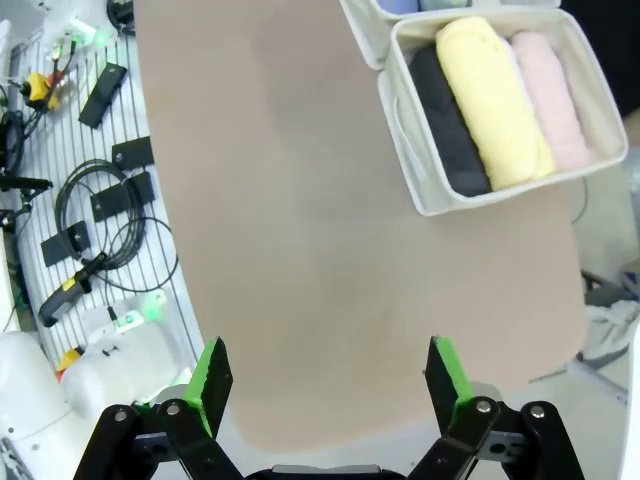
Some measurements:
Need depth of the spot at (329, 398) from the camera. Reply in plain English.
It's roughly 20.1 inches from the lens.

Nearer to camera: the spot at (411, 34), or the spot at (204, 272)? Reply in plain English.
The spot at (411, 34) is closer.

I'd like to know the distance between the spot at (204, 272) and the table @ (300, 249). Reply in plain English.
It's about 5.7 inches.

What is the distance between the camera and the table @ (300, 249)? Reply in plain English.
It's 19.8 inches away.

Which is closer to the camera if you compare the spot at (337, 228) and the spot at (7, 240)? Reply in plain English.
the spot at (337, 228)

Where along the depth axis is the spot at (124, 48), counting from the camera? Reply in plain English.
The camera is 25.5 inches from the spot at (124, 48).

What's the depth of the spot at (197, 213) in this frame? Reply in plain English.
About 20.0 inches from the camera.

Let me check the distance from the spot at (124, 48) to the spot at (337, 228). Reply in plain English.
Roughly 25.5 inches.

